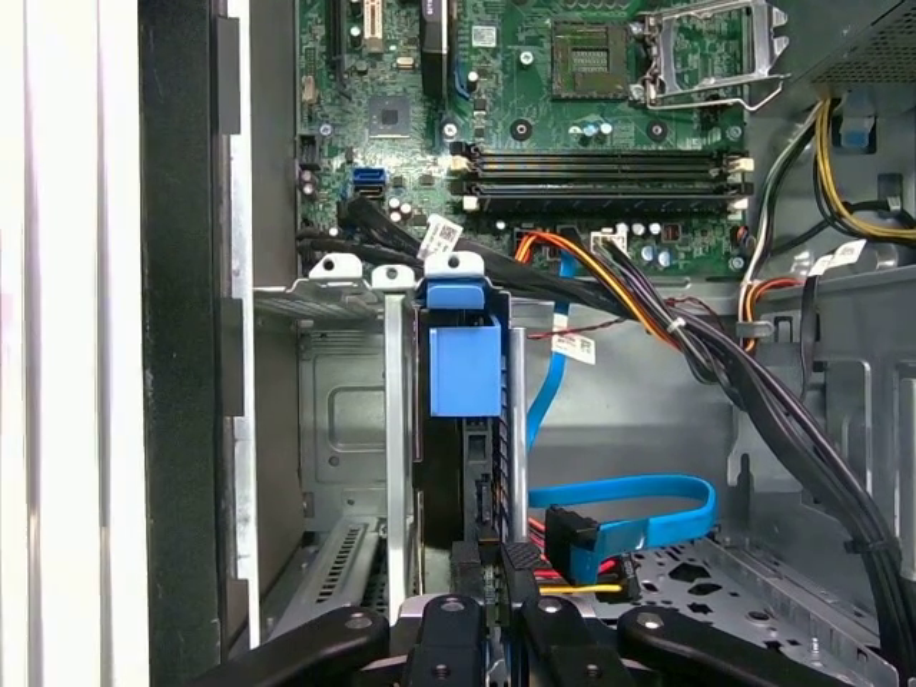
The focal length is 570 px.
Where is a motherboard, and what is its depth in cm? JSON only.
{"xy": [574, 85], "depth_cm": 31.1}
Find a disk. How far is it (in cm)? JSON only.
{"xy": [461, 430], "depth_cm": 17.2}
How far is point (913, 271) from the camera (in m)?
0.203
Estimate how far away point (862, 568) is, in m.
0.232
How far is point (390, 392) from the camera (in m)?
0.170
